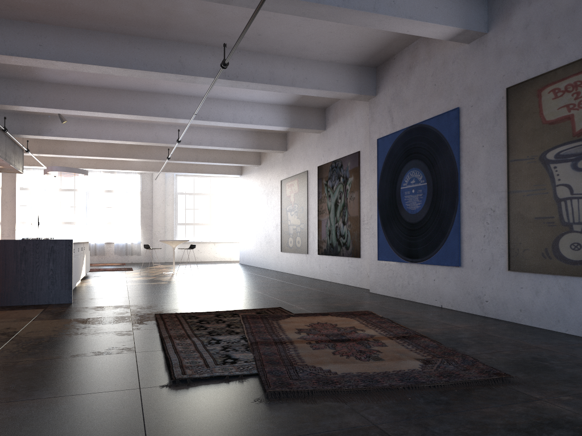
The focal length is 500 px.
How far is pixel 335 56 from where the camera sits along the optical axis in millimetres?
8298

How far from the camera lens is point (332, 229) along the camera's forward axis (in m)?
11.2

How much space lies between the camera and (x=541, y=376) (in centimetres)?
347

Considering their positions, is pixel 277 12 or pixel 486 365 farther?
pixel 277 12

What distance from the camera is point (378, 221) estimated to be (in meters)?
8.73

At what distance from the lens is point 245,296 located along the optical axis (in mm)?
8382

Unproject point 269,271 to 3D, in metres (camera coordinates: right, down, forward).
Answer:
(-1.28, 1.26, 14.86)

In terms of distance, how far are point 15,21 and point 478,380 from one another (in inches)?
290

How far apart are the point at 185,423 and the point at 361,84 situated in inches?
285

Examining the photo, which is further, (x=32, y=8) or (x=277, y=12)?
(x=32, y=8)

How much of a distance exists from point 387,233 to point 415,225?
857 mm

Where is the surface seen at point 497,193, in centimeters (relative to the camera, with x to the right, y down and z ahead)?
(220, -42, 598)

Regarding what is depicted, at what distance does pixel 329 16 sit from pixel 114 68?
3522 mm

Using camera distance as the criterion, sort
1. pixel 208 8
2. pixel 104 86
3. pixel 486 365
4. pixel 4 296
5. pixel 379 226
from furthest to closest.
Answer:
pixel 104 86, pixel 379 226, pixel 4 296, pixel 208 8, pixel 486 365

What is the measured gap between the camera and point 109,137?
12.7 metres

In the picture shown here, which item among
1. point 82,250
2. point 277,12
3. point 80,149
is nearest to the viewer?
point 277,12

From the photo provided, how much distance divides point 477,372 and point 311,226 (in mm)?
9148

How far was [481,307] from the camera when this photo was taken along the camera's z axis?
623cm

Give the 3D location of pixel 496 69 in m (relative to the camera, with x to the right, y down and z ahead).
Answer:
(2.19, -1.90, 6.01)

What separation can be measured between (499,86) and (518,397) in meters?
4.11

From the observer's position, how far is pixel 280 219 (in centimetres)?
1489

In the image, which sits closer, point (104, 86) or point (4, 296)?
point (4, 296)

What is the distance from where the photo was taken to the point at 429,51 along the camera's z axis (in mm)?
7305
